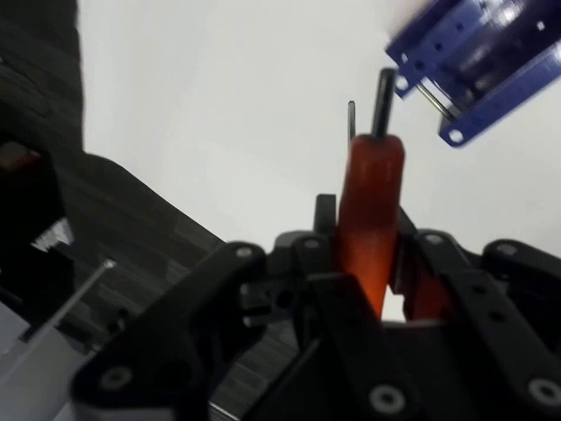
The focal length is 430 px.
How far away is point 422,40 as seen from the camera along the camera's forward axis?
0.402 meters

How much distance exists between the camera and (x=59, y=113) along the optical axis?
2102 millimetres

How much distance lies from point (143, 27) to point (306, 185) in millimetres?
300

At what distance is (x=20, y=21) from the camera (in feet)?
6.169

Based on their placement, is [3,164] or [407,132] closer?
[407,132]

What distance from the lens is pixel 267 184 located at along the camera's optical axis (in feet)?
2.062

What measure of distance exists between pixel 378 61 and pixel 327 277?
40.6cm

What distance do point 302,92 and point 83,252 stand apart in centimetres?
261.2

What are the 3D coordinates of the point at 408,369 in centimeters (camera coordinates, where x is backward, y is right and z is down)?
(-8.1, 2.4, 3.0)

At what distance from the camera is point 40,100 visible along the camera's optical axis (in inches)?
83.14

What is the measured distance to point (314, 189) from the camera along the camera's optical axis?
591 mm

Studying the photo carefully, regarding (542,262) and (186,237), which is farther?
(186,237)

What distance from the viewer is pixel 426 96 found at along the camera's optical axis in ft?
1.468

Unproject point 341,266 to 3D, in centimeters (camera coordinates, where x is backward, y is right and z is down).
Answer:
(-14.1, 2.0, 1.9)

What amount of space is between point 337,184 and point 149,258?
6.829 ft

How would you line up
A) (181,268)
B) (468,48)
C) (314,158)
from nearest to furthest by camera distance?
(468,48), (314,158), (181,268)

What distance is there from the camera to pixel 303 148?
566 millimetres

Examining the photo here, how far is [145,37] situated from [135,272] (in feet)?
7.318

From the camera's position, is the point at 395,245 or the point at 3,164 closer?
the point at 395,245

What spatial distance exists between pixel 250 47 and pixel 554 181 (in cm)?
37.0

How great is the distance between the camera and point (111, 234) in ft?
8.193

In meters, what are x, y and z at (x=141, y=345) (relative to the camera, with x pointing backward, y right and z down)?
(-0.087, -0.028, 0.027)

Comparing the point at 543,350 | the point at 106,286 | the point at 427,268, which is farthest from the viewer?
the point at 106,286
